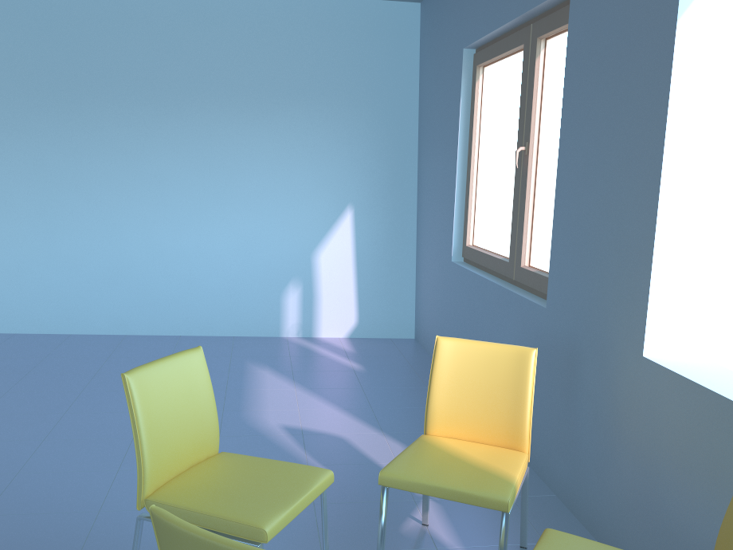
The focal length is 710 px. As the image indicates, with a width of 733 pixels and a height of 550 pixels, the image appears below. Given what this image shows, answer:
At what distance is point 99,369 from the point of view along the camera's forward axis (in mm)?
4283

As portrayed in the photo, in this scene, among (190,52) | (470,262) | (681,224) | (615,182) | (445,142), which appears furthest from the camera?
(190,52)

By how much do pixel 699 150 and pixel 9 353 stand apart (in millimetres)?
4197

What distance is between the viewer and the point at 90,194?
4.99 meters

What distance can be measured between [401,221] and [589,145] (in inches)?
111

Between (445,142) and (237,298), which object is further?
(237,298)

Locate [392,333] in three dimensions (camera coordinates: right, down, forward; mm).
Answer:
(196, 444, 5345)

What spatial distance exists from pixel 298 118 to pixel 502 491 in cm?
379

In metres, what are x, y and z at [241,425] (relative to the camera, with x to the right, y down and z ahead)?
(-0.61, 0.73, 3.44)

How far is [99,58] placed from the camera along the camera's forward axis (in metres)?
4.99

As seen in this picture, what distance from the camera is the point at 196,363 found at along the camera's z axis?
2122 mm

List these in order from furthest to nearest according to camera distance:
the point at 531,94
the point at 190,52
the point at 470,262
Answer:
the point at 190,52, the point at 470,262, the point at 531,94

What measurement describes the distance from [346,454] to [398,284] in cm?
235

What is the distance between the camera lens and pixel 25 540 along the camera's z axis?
7.63 feet

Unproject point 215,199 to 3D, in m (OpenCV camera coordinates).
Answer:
(-1.09, -0.55, 5.13)

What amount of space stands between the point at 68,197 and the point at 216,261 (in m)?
1.11

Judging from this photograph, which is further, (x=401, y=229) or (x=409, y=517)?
(x=401, y=229)

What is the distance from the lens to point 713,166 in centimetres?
213

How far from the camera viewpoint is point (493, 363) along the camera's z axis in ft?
7.66

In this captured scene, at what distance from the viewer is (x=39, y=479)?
278 cm

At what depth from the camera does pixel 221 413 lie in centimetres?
360

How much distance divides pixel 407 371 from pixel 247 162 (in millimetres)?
1942

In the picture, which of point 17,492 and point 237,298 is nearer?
point 17,492
